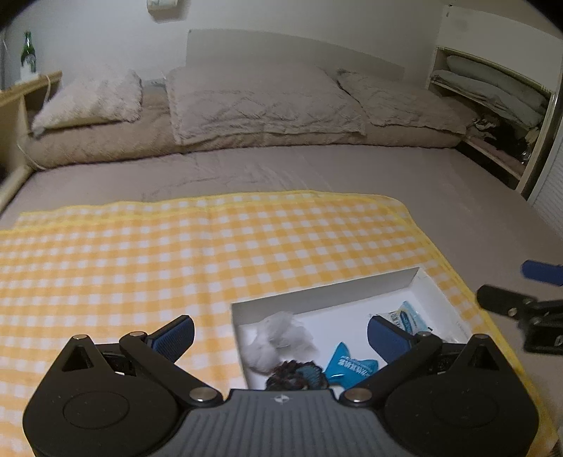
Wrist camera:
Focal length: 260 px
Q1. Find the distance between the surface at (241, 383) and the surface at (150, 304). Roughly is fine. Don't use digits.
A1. eighteen centimetres

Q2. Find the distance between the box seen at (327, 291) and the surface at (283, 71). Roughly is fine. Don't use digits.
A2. ninety-three centimetres

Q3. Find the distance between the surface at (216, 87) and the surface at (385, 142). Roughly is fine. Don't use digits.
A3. sixty-nine centimetres

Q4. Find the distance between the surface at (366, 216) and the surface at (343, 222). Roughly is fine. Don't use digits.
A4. seven centimetres

